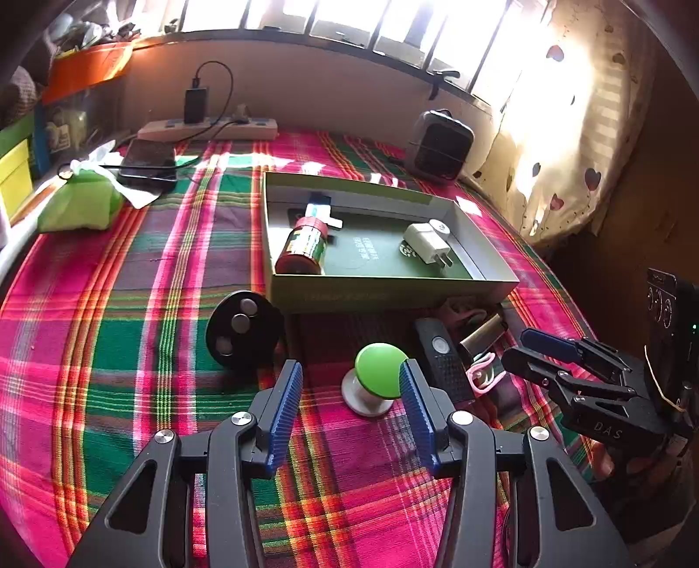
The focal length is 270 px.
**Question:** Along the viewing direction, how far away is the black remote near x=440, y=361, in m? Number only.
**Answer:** 0.160

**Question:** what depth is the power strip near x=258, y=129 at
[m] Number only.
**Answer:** 0.373

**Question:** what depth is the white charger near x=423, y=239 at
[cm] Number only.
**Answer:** 25.7

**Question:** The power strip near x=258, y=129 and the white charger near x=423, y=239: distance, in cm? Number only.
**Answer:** 34.2

